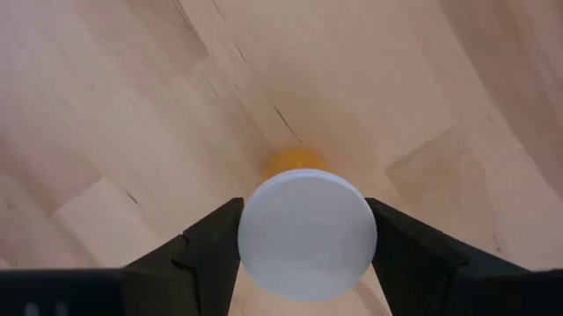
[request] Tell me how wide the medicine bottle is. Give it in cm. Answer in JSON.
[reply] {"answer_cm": 4.4}
